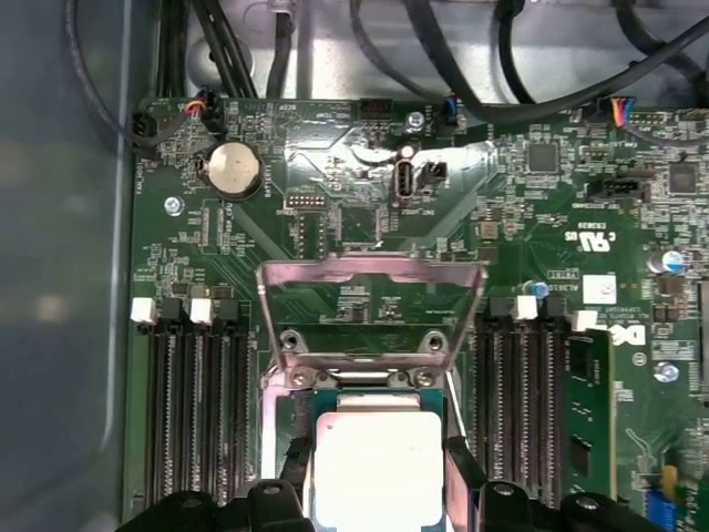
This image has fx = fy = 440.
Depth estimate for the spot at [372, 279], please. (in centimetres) Somewhere near 17.2 centimetres.
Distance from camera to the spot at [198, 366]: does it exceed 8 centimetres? Yep.
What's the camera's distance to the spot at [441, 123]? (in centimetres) I'd say 16.4 centimetres.
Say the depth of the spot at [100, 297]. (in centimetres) About 15.3 centimetres from the camera.
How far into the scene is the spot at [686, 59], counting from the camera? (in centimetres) 17.2 centimetres, roughly.
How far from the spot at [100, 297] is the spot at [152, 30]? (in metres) Somewhere around 0.117 metres.
